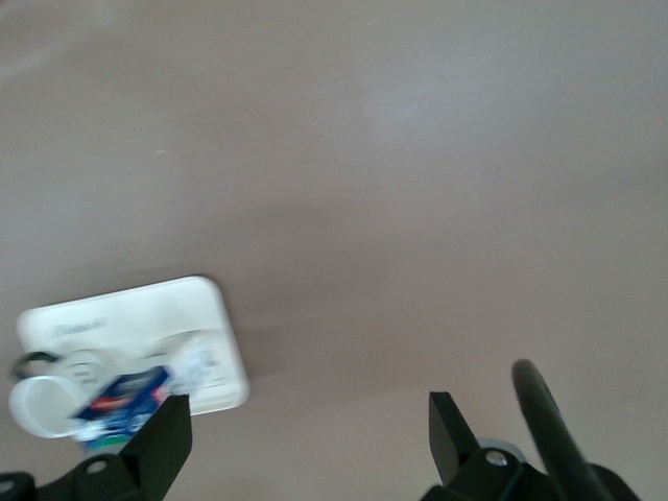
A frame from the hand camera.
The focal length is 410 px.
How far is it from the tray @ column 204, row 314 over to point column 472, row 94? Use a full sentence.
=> The real-world distance between the tray @ column 204, row 314 and point column 472, row 94 is approximately 0.483 m.
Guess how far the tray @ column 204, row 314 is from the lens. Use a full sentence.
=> From where the picture was taken, the tray @ column 204, row 314 is about 0.598 m away.
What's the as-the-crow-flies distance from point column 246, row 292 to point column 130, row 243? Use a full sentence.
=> The 3D distance between point column 246, row 292 and point column 130, row 243 comes to 0.181 m.
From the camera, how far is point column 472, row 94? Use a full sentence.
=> In camera coordinates, point column 472, row 94 has a depth of 0.522 m.
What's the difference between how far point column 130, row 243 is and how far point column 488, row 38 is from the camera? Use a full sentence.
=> The depth of point column 130, row 243 exceeds that of point column 488, row 38 by 0.076 m.
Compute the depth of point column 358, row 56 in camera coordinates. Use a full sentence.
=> Along the camera's viewing axis, point column 358, row 56 is 0.515 m out.
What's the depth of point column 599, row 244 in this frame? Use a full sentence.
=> The depth of point column 599, row 244 is 0.565 m.
